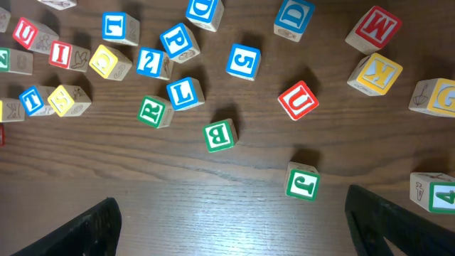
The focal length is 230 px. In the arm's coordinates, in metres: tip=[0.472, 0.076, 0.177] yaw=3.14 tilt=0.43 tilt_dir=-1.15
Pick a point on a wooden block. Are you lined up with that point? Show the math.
Wooden block: at (178, 38)
Where the gripper would land: (254, 150)
Offset right in the image: about -0.081 m
Offset up in the image: about 0.123 m
Image right, in the arm's axes = (cos(yaw), sin(yaw)) = (cos(3.14), sin(3.14)) = (-1.000, 0.002)
Image up, in the arm's axes = (-sin(yaw), cos(yaw)) = (-0.002, -1.000)
Move = offset right * image right + offset up * image up = -0.081 * (-1.000, 0.002) + 0.123 * (-0.002, -1.000) = (0.081, -0.123) m
Goal = tip + move = (0.472, 0.076) + (0.081, -0.123) = (0.553, -0.047) m
Length of the move = sqrt(0.081^2 + (-0.123)^2) = 0.147 m
Lined up (within 0.02 m)? 0.147 >= 0.02, so no
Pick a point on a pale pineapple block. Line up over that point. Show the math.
Pale pineapple block: at (11, 109)
Where the gripper would land: (254, 150)
Offset right in the image: about -0.332 m
Offset up in the image: about 0.049 m
Image right, in the arm's axes = (cos(yaw), sin(yaw)) = (cos(3.14), sin(3.14)) = (-1.000, 0.002)
Image up, in the arm's axes = (-sin(yaw), cos(yaw)) = (-0.002, -1.000)
Move = offset right * image right + offset up * image up = -0.332 * (-1.000, 0.002) + 0.049 * (-0.002, -1.000) = (0.332, -0.050) m
Goal = tip + move = (0.472, 0.076) + (0.332, -0.050) = (0.804, 0.026) m
Length of the move = sqrt(0.332^2 + (-0.050)^2) = 0.336 m
Lined up to begin with (within 0.02 m)? 0.336 >= 0.02, so no
